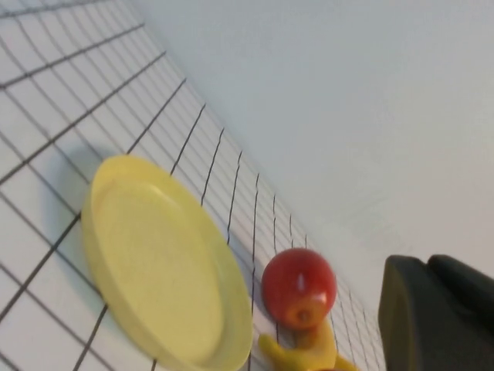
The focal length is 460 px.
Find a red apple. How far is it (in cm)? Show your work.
Location: (299, 280)
Edges: (299, 248), (299, 329)
Span in pixels = 329 - 248 = 81 px
Real span ≈ 8.3 cm
Distance from the camera = focal length × real span / span in pixels = 460 × 8.3 / 81 = 47.1 cm
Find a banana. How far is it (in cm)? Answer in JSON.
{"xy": [314, 353], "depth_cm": 45.5}
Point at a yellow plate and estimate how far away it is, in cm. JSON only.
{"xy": [167, 274], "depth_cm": 36.7}
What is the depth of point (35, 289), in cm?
25.5
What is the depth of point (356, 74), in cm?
70.2
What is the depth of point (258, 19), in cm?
68.7
